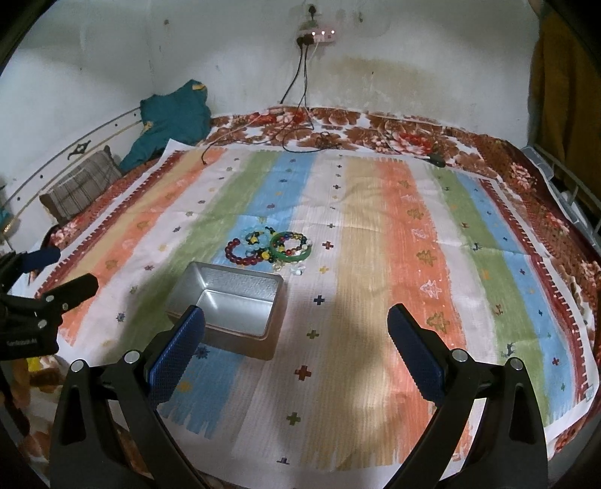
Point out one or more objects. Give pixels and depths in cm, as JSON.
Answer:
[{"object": "tin", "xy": [229, 304], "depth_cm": 32.3}]

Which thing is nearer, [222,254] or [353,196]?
[222,254]

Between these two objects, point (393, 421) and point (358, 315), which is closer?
point (393, 421)

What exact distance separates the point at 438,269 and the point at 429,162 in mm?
506

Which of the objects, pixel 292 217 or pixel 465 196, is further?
pixel 465 196

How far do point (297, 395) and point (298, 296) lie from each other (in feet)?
0.487

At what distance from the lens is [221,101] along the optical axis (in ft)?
3.238

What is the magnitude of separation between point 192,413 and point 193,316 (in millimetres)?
206

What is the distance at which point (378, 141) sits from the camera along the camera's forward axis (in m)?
0.777

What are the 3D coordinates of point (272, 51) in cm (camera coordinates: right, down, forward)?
(-12.5, -89.0, 77.7)

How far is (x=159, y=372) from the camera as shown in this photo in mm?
62

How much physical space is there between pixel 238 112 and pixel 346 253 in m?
1.016

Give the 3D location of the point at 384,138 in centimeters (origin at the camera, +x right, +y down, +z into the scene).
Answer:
(32.7, -41.6, 78.6)

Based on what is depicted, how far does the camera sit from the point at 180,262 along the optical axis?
38.8 cm

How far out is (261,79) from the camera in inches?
34.86

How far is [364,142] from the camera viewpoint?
77.4 centimetres

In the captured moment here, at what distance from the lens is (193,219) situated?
484 mm

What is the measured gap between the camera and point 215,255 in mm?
404
